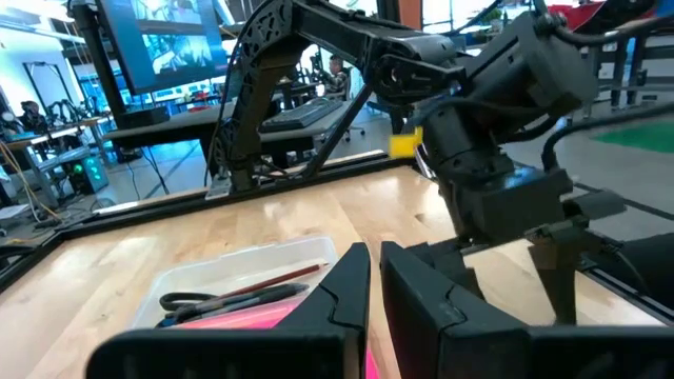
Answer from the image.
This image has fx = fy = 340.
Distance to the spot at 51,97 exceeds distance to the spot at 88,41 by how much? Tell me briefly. Something like 3075 mm.
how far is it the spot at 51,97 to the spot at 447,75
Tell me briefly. Roughly 5443 mm in a straight line.
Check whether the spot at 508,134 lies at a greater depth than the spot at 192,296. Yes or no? no
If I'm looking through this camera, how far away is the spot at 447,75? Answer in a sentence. It's roughly 264 mm from the lens.
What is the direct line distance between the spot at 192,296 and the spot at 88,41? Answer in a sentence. It's about 1112 mm.
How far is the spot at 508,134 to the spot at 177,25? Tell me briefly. Approximately 1369 mm.
